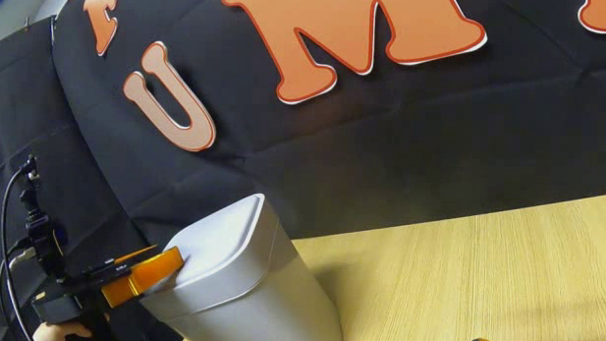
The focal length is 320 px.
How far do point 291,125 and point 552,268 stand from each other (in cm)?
53.9

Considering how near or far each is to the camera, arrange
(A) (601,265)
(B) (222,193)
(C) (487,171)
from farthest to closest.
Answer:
(B) (222,193)
(C) (487,171)
(A) (601,265)

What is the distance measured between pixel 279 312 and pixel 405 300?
243mm

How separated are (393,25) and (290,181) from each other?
0.406 meters

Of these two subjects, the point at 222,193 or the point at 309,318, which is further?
the point at 222,193

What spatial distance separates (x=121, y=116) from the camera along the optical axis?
2.585ft

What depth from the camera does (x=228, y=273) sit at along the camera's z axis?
13.25 inches

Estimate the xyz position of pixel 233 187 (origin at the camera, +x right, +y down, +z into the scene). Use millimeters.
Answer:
(-168, 41, 746)

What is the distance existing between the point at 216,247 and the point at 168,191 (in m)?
0.559

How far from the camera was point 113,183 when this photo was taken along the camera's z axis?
96.0 cm

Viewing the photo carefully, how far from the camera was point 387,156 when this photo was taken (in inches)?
21.78

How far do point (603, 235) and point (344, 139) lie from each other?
515 mm

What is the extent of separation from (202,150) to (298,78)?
31.8 cm

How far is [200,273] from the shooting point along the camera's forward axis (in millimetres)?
339

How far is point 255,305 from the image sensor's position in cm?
35.9

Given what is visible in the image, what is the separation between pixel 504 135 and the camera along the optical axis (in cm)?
43.7

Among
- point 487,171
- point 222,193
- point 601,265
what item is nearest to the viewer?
point 601,265

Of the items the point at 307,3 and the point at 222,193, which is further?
the point at 222,193

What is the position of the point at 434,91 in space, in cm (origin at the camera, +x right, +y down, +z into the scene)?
(19.2, -14.2, 44.2)

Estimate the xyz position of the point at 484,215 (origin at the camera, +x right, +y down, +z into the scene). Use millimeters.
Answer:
(373, 100, 572)

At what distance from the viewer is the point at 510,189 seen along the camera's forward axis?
19.45 inches

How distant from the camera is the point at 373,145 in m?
0.548

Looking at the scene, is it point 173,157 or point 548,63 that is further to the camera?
point 173,157
